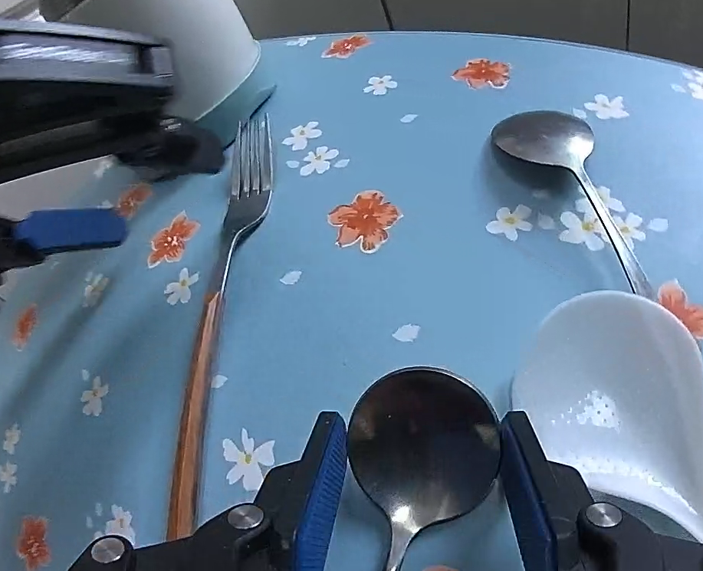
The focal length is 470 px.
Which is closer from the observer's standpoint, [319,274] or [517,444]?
[517,444]

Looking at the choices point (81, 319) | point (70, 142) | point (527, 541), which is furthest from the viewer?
point (81, 319)

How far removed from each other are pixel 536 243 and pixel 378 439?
0.085 meters

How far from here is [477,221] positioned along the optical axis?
165mm

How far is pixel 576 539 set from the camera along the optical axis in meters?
0.066

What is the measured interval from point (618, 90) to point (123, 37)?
0.654 ft

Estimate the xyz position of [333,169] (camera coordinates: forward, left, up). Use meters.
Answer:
(0.206, 0.009, 0.051)

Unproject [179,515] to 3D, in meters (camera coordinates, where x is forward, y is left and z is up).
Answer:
(0.134, 0.058, -0.073)

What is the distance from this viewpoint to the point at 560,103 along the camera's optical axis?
0.185 metres

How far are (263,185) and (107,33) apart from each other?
0.397 feet

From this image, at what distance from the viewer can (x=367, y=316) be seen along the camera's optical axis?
159 mm

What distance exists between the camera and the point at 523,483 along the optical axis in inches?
3.39

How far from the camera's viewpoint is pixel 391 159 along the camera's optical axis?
19.7 cm

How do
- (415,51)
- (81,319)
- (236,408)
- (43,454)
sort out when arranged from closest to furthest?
1. (236,408)
2. (43,454)
3. (81,319)
4. (415,51)

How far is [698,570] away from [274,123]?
25.5 cm

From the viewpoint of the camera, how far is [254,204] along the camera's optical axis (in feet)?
0.683

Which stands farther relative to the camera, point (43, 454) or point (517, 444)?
point (43, 454)

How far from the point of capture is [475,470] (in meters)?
0.110

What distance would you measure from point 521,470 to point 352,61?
24.0 cm

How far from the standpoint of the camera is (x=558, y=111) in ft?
0.600

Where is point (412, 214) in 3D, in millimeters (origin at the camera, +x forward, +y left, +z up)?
(176, -23, 27)

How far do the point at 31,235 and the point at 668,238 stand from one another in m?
0.242

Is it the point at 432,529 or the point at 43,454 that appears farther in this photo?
the point at 43,454
